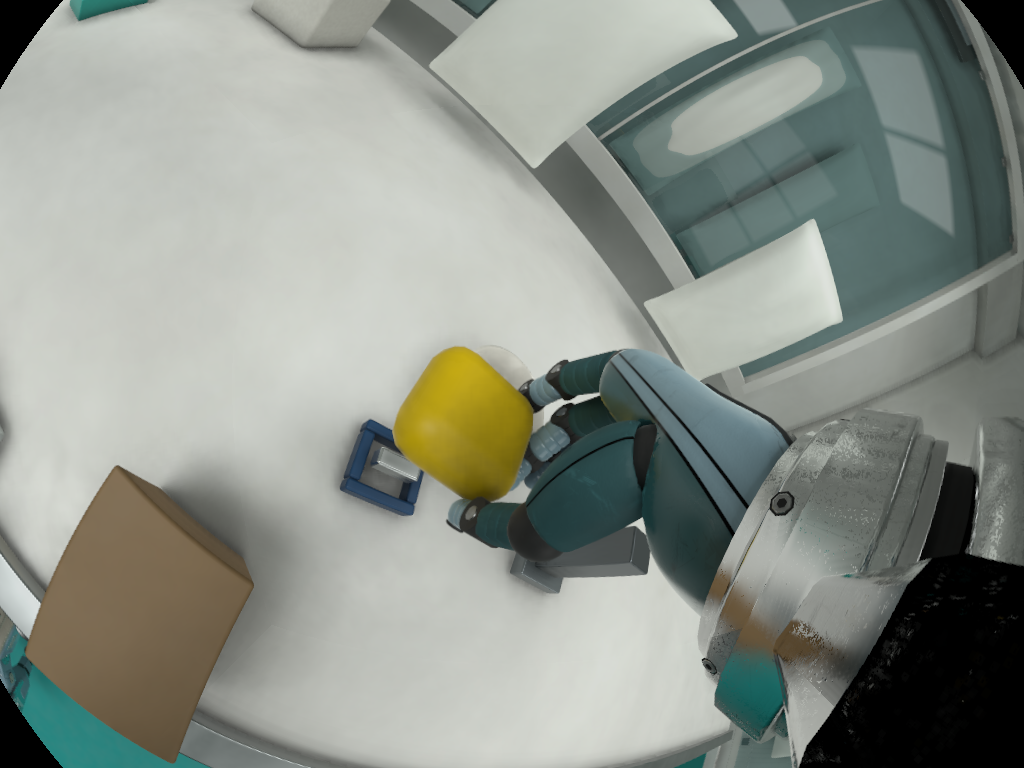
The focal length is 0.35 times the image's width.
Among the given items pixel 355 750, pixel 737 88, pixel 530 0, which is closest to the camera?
pixel 355 750

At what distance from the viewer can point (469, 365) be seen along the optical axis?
136 mm

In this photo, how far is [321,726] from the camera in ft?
0.395

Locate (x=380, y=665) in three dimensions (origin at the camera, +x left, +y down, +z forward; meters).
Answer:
(0.084, 0.181, 0.167)

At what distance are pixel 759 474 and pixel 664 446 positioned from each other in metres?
0.022

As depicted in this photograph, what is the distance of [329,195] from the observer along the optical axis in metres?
0.263

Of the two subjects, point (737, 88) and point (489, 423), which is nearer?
point (489, 423)

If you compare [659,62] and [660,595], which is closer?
[659,62]

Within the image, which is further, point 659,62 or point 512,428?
point 659,62

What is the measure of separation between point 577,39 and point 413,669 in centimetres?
63.3

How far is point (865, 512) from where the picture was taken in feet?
0.083

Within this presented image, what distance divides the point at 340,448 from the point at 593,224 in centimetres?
110.2

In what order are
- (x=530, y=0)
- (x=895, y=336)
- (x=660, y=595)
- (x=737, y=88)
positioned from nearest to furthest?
1. (x=530, y=0)
2. (x=660, y=595)
3. (x=737, y=88)
4. (x=895, y=336)

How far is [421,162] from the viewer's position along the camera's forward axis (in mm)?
376

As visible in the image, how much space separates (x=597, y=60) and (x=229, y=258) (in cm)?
44.4

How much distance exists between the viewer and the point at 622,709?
292 mm

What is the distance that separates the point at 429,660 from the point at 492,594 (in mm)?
76

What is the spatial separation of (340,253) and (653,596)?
0.554 m

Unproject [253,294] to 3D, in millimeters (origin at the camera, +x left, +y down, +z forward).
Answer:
(177, -61, 194)

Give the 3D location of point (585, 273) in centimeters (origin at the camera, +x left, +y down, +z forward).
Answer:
(-12.9, -19.4, 59.5)

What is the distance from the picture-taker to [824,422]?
1212mm

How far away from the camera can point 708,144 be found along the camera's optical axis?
26.51 inches

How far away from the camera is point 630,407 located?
3.60 inches
